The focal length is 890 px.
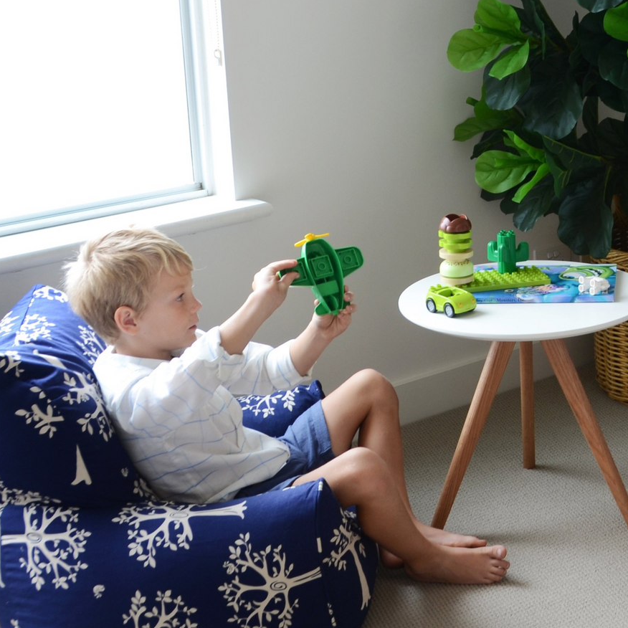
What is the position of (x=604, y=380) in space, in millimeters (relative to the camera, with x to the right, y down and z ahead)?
(846, 193, 2581)

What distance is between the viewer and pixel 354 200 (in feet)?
7.68

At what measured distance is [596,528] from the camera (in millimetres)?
1938

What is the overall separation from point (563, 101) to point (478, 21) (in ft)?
0.97

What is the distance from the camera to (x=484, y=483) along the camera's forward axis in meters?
2.17

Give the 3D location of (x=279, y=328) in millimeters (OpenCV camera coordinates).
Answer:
(-87, 38, 2290)

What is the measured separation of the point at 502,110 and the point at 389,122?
0.96ft

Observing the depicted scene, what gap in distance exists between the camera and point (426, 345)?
2570 mm

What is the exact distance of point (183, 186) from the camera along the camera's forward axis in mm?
2236

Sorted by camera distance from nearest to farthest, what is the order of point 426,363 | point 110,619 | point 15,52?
1. point 110,619
2. point 15,52
3. point 426,363

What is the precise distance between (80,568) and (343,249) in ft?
2.36

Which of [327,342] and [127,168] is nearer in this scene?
[327,342]

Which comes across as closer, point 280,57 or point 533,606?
point 533,606

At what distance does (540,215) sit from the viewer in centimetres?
230

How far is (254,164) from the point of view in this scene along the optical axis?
216cm

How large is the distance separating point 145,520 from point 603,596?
90 cm

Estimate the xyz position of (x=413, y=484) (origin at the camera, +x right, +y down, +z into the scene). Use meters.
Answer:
(0.25, 0.42, 2.19)

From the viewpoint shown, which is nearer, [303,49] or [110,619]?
[110,619]

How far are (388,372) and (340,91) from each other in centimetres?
79

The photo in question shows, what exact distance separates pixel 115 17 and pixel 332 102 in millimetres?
553

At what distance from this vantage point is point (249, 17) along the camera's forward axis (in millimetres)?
2069

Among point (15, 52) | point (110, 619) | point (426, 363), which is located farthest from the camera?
point (426, 363)

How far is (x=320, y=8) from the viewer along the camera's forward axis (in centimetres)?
217
